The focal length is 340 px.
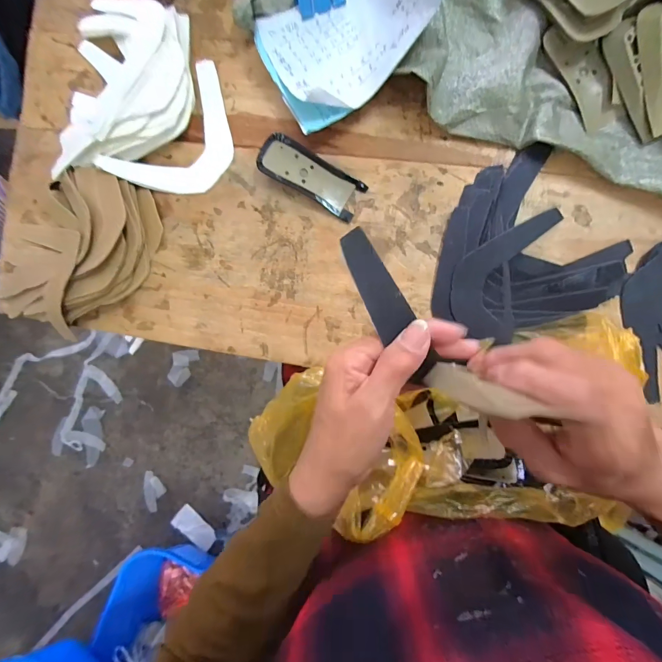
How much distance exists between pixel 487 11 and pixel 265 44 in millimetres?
232

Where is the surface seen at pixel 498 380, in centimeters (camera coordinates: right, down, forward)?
(8.9, 2.6, 18.1)

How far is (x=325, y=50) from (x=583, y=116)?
0.272 m

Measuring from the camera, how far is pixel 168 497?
1161 millimetres

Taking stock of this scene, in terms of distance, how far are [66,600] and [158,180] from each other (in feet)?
5.263

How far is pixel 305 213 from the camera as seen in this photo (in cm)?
37.8

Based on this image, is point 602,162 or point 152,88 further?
point 152,88

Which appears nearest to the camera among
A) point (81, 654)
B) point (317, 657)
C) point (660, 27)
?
point (317, 657)

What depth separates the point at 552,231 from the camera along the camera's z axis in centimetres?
34.1

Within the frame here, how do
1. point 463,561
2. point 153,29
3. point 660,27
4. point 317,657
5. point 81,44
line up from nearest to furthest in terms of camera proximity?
point 317,657 < point 463,561 < point 660,27 < point 153,29 < point 81,44

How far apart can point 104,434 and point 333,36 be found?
1.337m

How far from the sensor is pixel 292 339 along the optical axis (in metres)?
0.379

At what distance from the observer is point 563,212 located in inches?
13.40

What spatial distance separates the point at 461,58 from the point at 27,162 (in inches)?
20.71

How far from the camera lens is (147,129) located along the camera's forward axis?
1.236 feet

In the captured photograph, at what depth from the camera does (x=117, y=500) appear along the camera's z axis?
47.47 inches

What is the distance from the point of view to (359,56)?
35.2 centimetres

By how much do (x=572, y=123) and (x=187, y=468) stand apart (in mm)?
1306

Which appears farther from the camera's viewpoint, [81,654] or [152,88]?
[81,654]

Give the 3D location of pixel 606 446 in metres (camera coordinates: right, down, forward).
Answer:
(0.128, 0.054, 0.159)

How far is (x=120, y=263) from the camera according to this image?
0.375m

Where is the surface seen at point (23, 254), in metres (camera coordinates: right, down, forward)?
(-0.381, -0.095, 0.423)

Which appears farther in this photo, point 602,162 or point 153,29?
point 153,29
